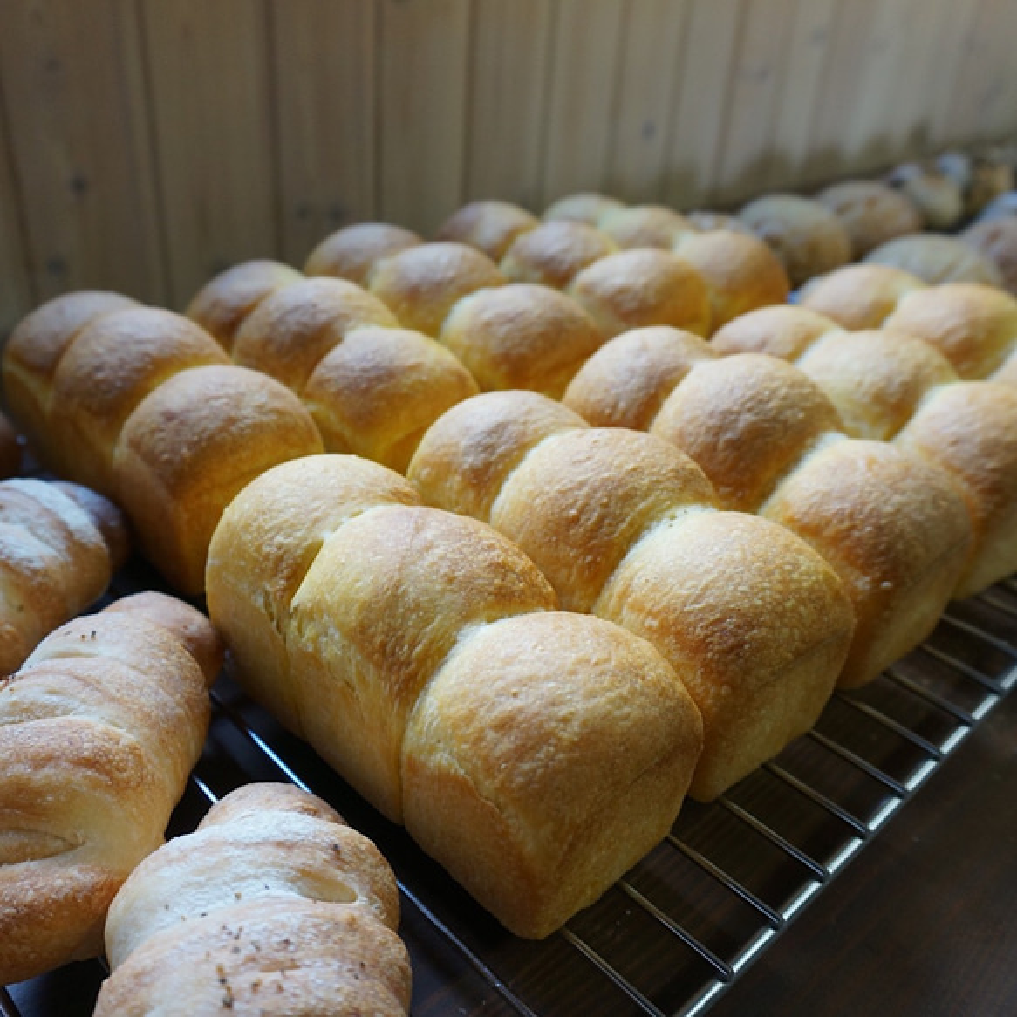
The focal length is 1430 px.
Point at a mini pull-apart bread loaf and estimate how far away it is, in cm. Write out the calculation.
Location: (452, 684)
Edges: (236, 499), (651, 848)
Size in pixels = sqrt((651 - 236)^2 + (848 - 499)^2) = 542 px
True size ≈ 16.0 cm
Depth = focal length * true size / size in pixels = 1430 * 16.0 / 542 = 42.2 cm
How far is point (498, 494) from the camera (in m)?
0.503
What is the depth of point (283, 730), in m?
0.482
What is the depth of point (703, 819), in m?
0.466
